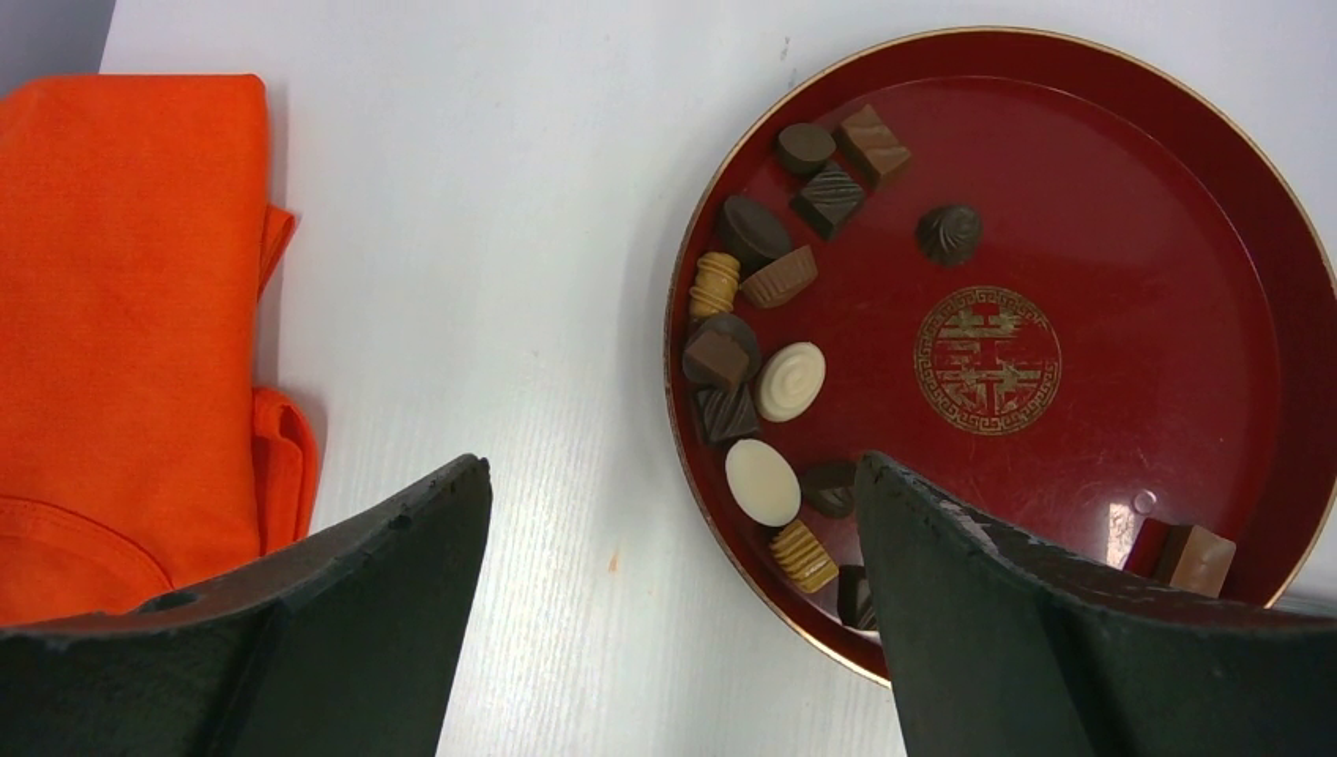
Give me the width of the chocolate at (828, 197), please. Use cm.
2.8 centimetres

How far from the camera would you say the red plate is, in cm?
32.4 centimetres

